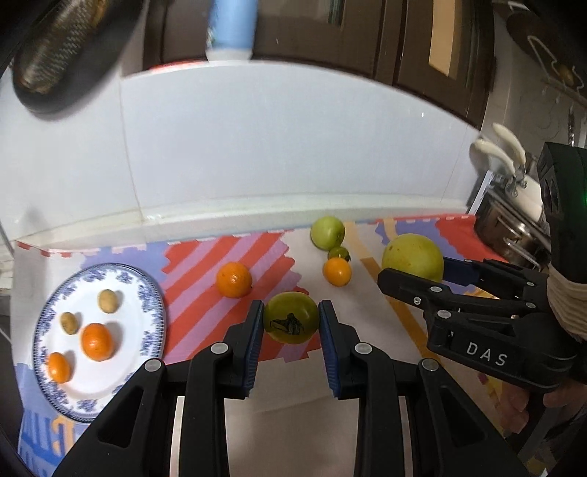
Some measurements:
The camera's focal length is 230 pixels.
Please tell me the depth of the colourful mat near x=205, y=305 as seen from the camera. In this image, the depth of the colourful mat near x=205, y=305 is roughly 9.3 inches.
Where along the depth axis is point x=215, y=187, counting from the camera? Point x=215, y=187 is at a depth of 11.2 inches.
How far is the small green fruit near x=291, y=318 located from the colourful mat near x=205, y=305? The real-world distance between the small green fruit near x=291, y=318 and the colourful mat near x=205, y=305 is approximately 6.6 inches.
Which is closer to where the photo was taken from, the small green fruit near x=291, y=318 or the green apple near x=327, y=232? Between the green apple near x=327, y=232 and the small green fruit near x=291, y=318, the nearer to the camera turns out to be the small green fruit.
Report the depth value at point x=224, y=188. In this image, the depth of point x=224, y=188 is roughly 11.4 inches.
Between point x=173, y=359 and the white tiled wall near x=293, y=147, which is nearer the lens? Of point x=173, y=359 and the white tiled wall near x=293, y=147, the one nearer the lens is point x=173, y=359.
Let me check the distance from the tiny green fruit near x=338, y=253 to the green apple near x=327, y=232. In the real scene, the tiny green fruit near x=338, y=253 and the green apple near x=327, y=232 are separated by 1.3 inches, point to point.
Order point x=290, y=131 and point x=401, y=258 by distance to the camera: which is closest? Of point x=290, y=131 and point x=401, y=258, the camera is closer to point x=401, y=258.
